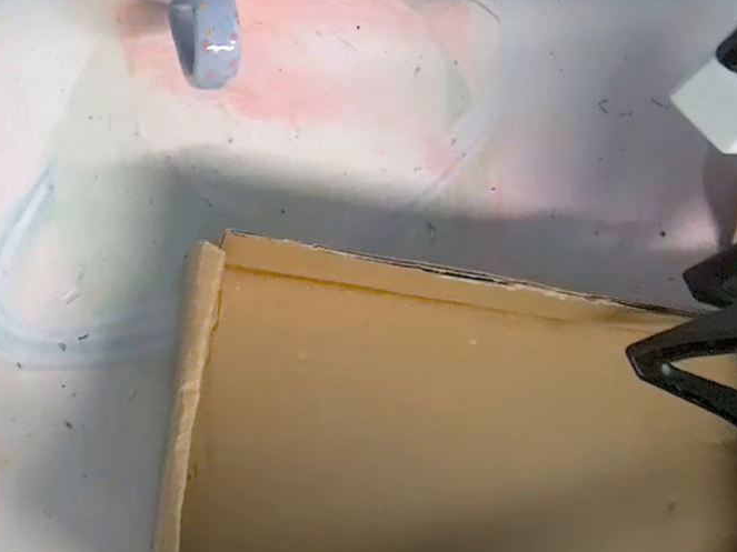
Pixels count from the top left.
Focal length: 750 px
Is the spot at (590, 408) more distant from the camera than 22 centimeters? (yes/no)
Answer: Yes.
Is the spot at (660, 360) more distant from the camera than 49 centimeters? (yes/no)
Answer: No.
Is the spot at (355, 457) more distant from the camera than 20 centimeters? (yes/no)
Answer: Yes.
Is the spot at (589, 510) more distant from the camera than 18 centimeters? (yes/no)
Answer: Yes.
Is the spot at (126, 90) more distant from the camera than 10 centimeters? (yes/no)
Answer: Yes.
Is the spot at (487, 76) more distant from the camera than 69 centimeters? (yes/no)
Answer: No.
